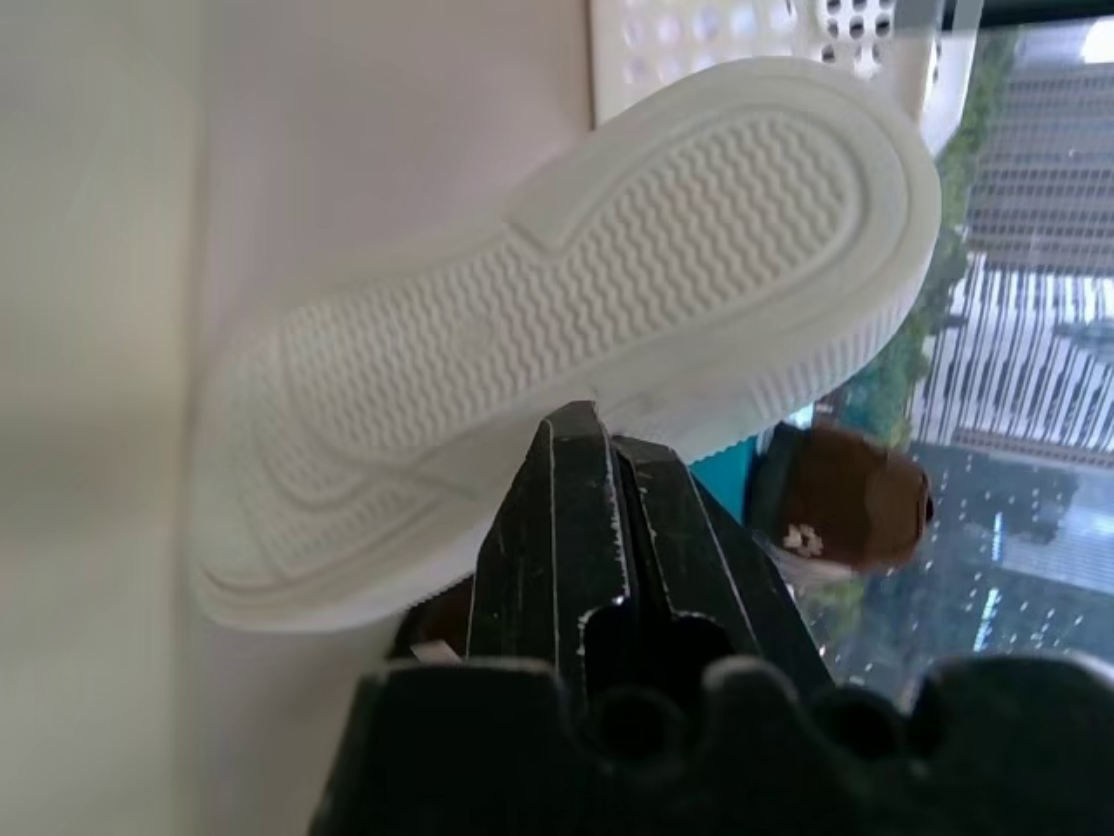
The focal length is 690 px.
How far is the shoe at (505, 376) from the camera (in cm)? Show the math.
Actual size: about 13.7 cm
Endpoints: (188, 556), (921, 141)
Size in pixels = sqrt((921 - 188)^2 + (556 - 141)^2) = 842 px
Depth = focal length * actual size / size in pixels = 690 * 13.7 / 842 = 11.2 cm
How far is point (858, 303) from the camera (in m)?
0.105
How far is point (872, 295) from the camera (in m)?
0.104
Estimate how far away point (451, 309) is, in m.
0.119
